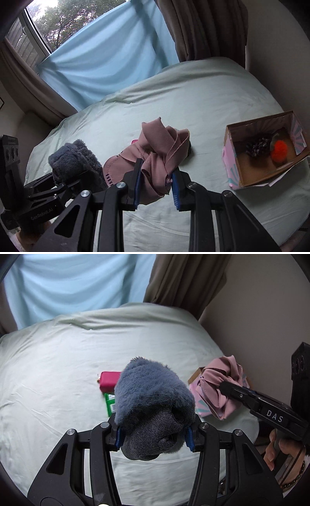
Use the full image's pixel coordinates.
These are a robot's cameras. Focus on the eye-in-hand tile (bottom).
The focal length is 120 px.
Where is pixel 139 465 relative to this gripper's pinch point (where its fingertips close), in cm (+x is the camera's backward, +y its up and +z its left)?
(-12.6, -21.2, 3.9)

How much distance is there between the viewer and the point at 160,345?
551 mm

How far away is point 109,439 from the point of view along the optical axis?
0.225ft

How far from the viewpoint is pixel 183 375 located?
0.480 metres

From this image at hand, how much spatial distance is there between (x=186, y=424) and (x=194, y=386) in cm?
35.4

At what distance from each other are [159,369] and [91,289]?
790 mm

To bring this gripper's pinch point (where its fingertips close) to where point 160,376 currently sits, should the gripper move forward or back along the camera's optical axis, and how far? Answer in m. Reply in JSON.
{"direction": "back", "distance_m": 0.044}

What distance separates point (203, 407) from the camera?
379mm

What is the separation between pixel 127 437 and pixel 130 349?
0.438 metres

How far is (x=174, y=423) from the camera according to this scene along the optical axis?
0.078m

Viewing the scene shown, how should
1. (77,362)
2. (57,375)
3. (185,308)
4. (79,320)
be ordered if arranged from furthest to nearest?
(185,308), (79,320), (77,362), (57,375)

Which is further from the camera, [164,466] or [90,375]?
[90,375]

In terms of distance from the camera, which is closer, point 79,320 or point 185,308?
point 79,320

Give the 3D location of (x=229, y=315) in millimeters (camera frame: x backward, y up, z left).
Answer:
(-615, 415, -521)

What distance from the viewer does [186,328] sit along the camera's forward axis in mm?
688

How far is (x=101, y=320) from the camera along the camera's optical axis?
19.80 inches

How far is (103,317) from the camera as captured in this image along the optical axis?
50.9 cm

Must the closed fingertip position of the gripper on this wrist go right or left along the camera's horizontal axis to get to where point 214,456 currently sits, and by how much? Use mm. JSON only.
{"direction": "right", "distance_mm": 34}

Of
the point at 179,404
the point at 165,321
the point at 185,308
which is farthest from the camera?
the point at 185,308

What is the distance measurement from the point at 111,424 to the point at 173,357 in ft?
1.560

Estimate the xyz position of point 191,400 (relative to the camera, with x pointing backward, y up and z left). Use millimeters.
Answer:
(-81, -18, -27)

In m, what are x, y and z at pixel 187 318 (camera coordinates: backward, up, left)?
(-0.712, 0.388, -0.230)

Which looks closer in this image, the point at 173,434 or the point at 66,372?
the point at 173,434

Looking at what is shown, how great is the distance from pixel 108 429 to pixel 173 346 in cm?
54.2

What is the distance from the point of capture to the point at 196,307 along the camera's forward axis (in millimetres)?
782

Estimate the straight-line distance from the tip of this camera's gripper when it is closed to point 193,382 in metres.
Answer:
0.328

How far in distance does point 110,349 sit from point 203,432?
46.2cm
